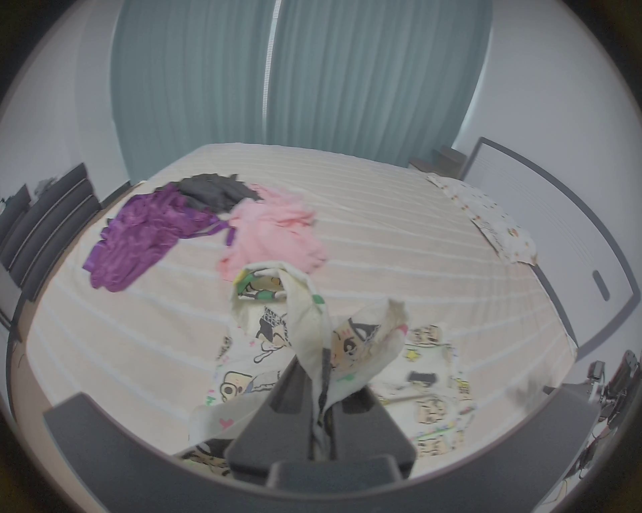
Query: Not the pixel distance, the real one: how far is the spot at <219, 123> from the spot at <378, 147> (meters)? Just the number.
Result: 1.334
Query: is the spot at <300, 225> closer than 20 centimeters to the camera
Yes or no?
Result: No.
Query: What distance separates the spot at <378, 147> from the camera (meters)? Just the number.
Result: 1.275
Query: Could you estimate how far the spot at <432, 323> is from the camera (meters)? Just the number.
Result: 0.290
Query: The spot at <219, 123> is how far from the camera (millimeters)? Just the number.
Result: 1055
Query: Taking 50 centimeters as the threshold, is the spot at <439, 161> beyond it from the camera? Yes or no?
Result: Yes.
